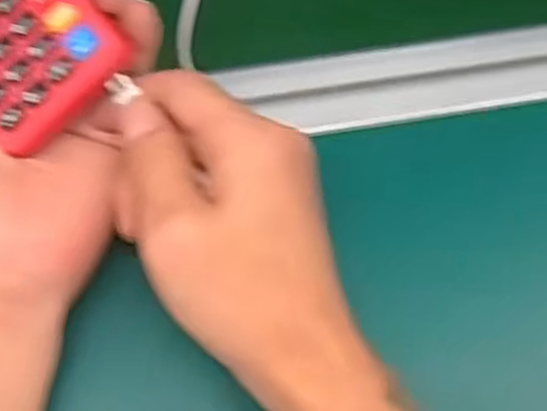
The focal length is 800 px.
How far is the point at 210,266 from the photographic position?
0.920 ft

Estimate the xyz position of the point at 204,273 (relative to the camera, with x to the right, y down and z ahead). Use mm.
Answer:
(-25, 23, 282)

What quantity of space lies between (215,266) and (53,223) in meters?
0.082

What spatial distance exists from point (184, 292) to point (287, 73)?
0.548 feet

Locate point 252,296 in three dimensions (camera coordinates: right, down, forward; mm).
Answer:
(-8, 31, 281)

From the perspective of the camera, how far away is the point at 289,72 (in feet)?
1.366

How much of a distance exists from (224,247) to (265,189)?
0.027 m

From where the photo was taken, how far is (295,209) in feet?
0.976

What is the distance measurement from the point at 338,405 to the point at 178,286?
0.069 metres

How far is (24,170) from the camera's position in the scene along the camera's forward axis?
325 mm

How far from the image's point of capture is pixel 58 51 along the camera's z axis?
31.5 centimetres

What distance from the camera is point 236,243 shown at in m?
0.279

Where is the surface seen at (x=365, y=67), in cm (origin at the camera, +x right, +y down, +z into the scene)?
(4.7, -7.3, 42.2)

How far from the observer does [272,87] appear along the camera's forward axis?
41.3 centimetres

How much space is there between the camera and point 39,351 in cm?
32.0

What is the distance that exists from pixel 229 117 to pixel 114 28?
6.0 centimetres

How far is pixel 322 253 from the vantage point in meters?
0.315
